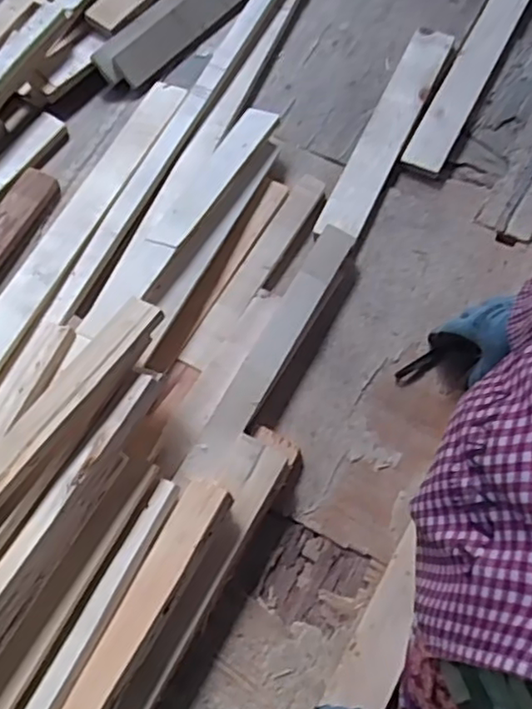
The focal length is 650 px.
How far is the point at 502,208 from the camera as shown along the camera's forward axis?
845 millimetres

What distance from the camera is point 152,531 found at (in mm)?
638

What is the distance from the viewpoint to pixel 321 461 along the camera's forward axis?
0.72 metres

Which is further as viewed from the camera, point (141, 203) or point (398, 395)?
point (141, 203)

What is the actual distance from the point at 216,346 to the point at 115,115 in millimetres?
402

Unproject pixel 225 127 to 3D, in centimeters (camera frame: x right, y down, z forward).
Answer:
(-5.6, -30.7, 89.5)

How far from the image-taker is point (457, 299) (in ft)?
2.61

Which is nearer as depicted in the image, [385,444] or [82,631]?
[82,631]

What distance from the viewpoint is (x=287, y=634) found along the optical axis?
0.64m

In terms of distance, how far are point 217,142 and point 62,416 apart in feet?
1.47

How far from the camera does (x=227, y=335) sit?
2.536 ft

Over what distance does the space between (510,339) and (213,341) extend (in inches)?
12.92

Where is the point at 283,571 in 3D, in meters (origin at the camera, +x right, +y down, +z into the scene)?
(0.018, 0.229, 0.676)

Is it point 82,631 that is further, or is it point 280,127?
point 280,127

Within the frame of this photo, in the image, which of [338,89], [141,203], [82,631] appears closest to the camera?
[82,631]

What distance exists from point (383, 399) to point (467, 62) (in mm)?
521

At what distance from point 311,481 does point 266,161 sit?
419 millimetres

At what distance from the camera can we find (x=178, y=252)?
761mm

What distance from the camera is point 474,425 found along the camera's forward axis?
33.9cm

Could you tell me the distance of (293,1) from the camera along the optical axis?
0.99m

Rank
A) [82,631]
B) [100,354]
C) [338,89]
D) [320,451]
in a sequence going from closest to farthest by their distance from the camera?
[82,631] → [100,354] → [320,451] → [338,89]

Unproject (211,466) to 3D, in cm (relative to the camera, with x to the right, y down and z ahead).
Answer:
(-5.6, 11.7, 66.8)

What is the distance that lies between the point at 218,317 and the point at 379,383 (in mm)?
206
